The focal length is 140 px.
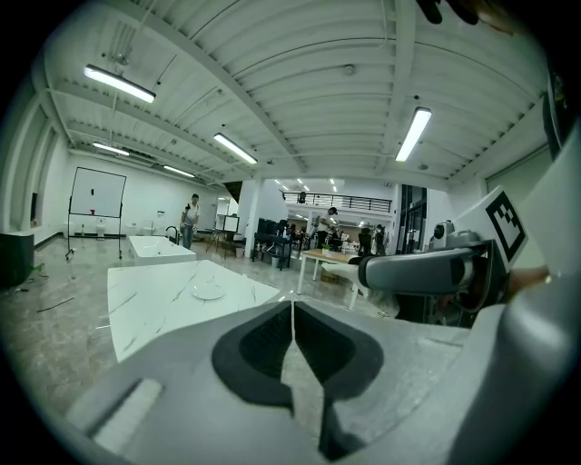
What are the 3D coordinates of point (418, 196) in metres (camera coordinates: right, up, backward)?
(5.811, 1.680, -4.902)

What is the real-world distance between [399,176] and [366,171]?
2.855 ft

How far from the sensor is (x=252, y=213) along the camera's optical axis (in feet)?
13.976

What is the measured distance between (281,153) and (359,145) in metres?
1.794

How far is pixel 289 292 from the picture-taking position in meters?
2.297

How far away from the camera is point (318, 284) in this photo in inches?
112.09

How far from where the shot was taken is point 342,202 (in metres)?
7.401

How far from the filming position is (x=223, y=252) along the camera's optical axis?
4.358m

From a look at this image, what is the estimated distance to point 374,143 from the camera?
6.913 feet

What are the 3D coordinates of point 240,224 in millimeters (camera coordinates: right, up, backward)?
(-1870, 296, -4762)

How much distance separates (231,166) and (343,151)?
140.08 inches

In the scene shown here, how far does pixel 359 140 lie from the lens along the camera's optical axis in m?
2.125

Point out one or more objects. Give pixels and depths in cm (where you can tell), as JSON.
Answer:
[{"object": "plate", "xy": [208, 291], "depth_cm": 56.0}, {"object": "table", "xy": [150, 305]}]

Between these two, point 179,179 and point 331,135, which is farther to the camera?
point 179,179

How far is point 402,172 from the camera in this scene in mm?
2712

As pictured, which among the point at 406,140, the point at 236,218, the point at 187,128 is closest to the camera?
the point at 406,140

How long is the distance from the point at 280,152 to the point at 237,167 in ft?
5.254

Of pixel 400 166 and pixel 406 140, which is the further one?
pixel 400 166
